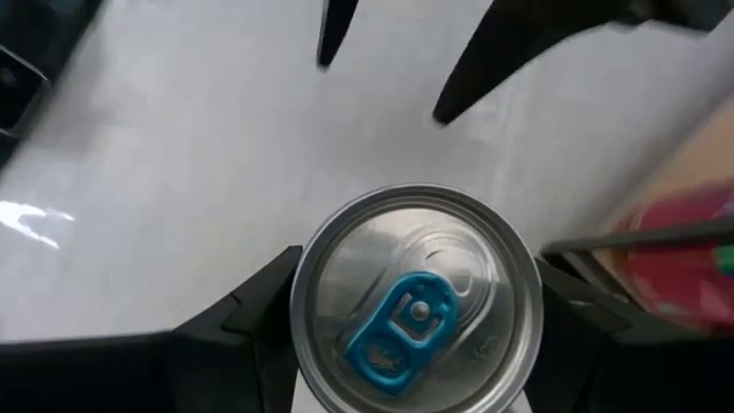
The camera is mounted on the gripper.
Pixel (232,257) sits 23.1 centimetres from the camera.
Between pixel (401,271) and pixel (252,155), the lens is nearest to pixel (401,271).
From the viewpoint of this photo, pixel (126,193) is 23.5 centimetres away.
